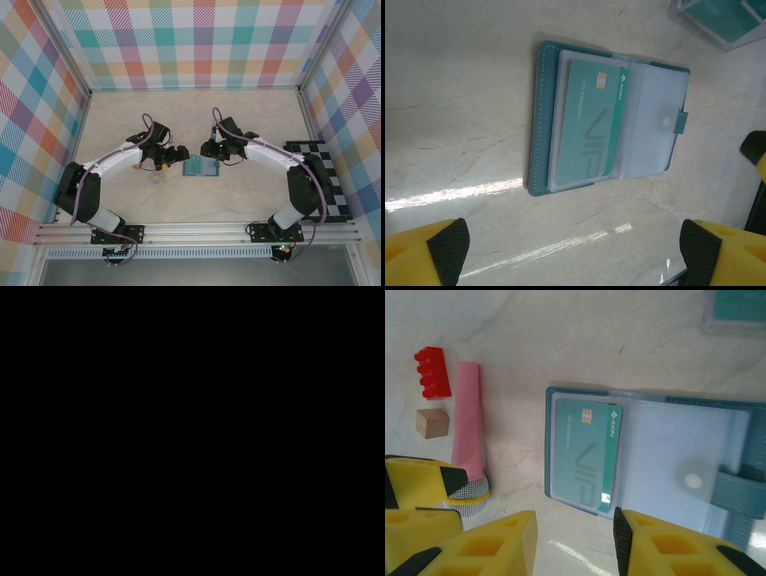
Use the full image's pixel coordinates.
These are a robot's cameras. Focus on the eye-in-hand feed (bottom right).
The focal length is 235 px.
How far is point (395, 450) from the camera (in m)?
0.473
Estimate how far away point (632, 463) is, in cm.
16.3
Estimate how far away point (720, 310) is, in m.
0.128
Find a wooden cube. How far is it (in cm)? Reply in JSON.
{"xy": [432, 422], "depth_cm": 30.6}
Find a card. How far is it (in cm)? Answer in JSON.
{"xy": [587, 453], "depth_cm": 18.3}
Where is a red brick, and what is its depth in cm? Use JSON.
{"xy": [431, 379], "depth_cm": 29.5}
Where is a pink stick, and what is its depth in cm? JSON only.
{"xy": [467, 421], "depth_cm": 25.5}
